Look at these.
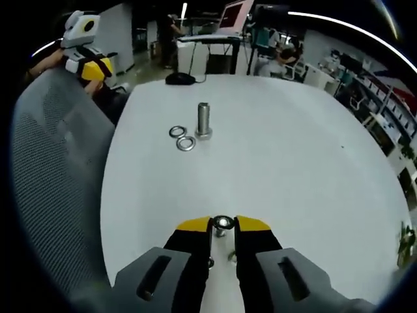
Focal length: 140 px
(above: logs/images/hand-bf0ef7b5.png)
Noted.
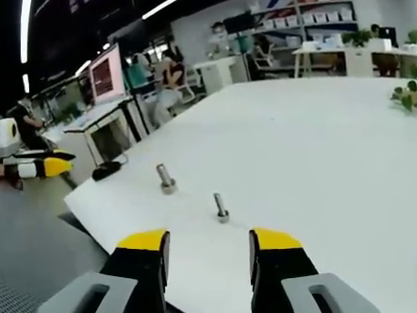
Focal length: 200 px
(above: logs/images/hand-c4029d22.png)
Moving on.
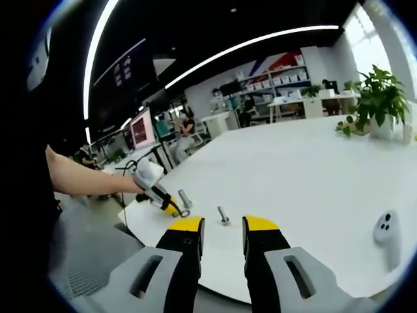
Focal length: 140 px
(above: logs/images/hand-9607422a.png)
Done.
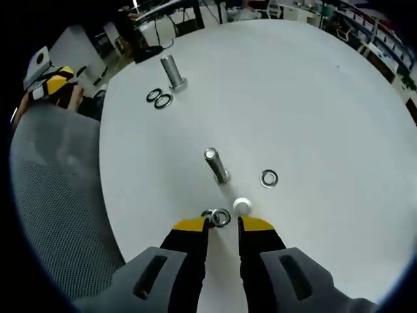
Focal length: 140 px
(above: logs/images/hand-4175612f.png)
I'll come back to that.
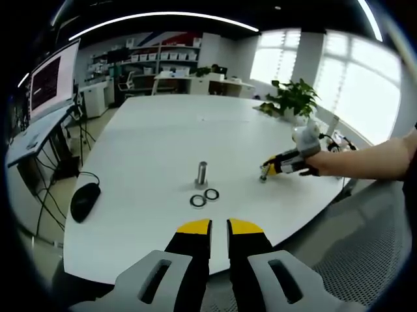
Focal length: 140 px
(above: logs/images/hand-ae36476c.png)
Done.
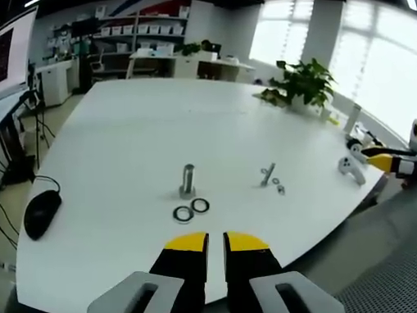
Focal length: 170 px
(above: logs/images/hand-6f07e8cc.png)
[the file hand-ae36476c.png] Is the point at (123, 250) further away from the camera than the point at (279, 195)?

nope

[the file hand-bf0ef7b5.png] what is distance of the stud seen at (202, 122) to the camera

~22.8 cm

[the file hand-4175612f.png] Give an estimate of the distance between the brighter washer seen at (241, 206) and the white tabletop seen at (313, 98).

~19.6 cm

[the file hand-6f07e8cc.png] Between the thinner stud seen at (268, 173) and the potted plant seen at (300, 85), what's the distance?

~69.5 cm

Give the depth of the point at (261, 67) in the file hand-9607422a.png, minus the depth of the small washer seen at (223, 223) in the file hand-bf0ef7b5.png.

445.4 cm

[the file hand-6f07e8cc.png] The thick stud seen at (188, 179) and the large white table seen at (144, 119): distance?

~34.2 cm

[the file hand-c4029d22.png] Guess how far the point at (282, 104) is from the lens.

~73.0 cm

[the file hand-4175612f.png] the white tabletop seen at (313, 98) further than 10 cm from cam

yep

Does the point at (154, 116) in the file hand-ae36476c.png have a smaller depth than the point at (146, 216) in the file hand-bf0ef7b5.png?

nope

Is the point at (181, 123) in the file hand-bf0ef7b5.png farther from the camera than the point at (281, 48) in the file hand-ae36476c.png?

nope

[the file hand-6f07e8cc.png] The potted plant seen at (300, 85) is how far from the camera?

~77.8 cm

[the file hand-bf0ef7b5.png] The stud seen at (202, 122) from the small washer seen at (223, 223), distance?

~16.7 cm

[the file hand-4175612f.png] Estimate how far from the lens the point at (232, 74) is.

~20.9 cm

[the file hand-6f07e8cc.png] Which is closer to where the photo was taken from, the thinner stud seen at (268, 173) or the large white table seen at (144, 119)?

the thinner stud

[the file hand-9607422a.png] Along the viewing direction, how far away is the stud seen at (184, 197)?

~41.9 cm

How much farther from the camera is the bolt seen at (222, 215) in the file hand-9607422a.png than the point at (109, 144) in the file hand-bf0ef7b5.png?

7.4 cm

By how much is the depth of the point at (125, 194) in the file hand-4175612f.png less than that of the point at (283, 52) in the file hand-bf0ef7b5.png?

146.4 cm

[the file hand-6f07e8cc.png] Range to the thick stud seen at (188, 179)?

~29.7 cm

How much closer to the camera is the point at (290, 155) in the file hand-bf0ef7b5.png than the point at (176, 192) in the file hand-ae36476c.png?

4.7 cm

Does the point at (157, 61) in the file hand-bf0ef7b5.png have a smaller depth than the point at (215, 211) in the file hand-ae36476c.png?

nope

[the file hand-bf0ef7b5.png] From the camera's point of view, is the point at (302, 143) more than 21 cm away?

yep

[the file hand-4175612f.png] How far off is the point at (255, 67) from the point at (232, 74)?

~5.1 cm

